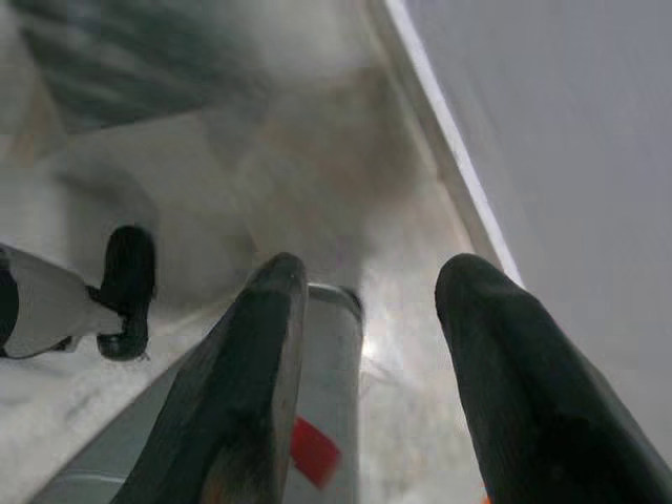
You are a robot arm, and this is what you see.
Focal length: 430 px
Tell me the distance from the camera to point (585, 280). Give it in centimetres. Answer in JSON.
Answer: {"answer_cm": 40.1}
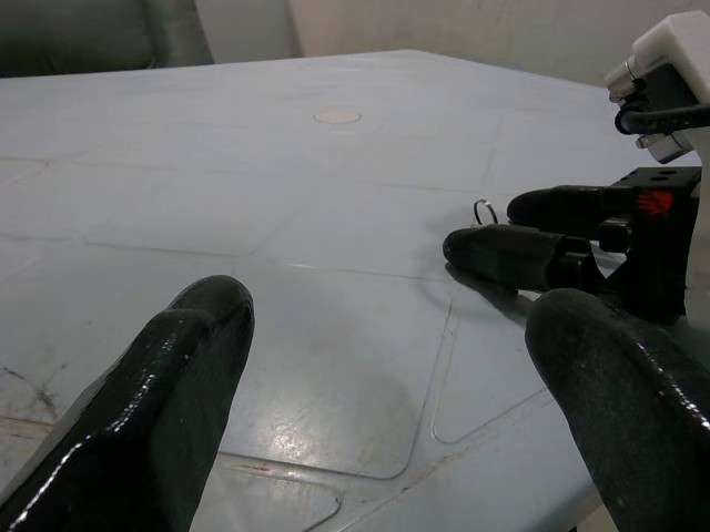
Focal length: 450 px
Tell me the distance from the camera to point (647, 71). Give it in centimetres. Answer in JSON.
Answer: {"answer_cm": 16.1}
